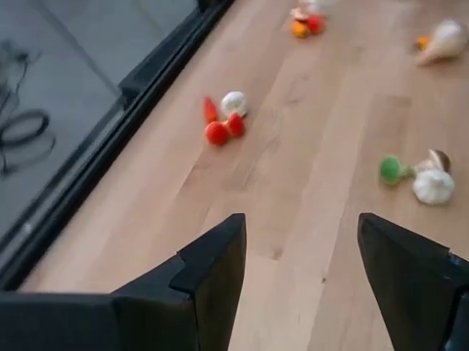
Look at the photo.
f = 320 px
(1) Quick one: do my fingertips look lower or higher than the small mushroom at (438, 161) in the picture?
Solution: lower
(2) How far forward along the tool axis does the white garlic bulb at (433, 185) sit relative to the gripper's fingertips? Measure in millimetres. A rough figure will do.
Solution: 187
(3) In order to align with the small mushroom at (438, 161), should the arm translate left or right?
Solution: right
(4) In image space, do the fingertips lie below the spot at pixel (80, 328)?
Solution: no
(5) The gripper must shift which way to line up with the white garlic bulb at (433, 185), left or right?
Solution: right
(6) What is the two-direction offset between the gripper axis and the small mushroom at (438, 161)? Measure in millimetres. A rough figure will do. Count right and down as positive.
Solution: (155, 38)
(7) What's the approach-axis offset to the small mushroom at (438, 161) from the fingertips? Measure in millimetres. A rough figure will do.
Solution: 209
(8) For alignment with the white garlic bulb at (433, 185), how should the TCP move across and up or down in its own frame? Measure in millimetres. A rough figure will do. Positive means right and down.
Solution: (143, 55)
